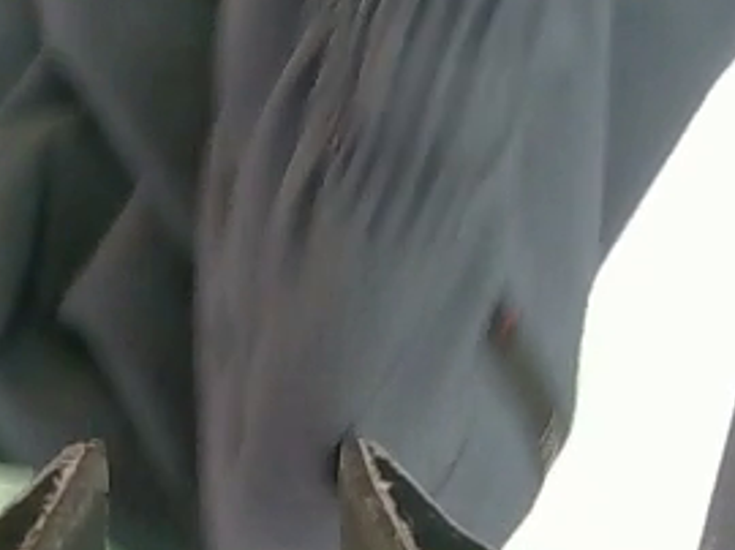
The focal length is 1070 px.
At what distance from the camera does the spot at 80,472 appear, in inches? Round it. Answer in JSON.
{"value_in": 5}
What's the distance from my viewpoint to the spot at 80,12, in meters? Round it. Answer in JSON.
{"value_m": 0.26}
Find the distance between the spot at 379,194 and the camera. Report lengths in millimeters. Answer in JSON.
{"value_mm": 157}
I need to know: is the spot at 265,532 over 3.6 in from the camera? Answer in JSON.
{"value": true}
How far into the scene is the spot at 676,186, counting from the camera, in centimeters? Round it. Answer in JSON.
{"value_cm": 31}
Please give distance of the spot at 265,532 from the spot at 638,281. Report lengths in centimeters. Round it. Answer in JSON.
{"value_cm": 17}
